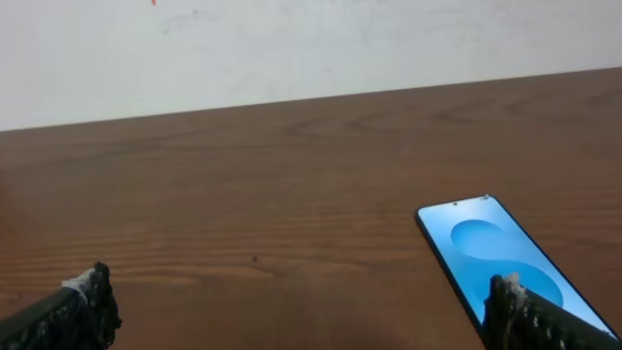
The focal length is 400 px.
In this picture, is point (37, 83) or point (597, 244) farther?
point (37, 83)

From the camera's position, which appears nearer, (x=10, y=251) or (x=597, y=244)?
(x=597, y=244)

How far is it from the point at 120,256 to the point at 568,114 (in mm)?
525

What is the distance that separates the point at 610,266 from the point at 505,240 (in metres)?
0.072

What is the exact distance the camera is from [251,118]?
1.882 ft

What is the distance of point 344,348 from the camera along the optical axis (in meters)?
0.266

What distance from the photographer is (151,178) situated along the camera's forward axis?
464mm

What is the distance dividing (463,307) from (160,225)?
0.909 ft

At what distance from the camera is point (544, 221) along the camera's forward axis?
0.343 m

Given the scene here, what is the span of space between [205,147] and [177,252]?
7.55 inches

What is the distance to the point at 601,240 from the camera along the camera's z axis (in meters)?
0.319

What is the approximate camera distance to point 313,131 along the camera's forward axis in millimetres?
521

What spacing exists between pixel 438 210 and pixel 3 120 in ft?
2.191

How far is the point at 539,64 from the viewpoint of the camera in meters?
0.592

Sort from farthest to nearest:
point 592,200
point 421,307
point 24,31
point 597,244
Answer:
point 24,31
point 592,200
point 597,244
point 421,307

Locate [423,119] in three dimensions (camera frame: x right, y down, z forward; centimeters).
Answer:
(14.4, -7.2, 51.7)

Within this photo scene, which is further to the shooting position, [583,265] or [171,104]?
[171,104]

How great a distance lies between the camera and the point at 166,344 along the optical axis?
0.280 meters

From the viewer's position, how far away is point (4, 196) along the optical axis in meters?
0.467

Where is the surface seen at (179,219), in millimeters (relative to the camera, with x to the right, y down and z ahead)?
(-129, 44, 396)

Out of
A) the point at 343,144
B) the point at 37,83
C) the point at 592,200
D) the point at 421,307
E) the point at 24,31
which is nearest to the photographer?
the point at 421,307

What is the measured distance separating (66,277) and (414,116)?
42.5 cm

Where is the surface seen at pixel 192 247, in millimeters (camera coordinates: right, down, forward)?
(-106, 65, 359)
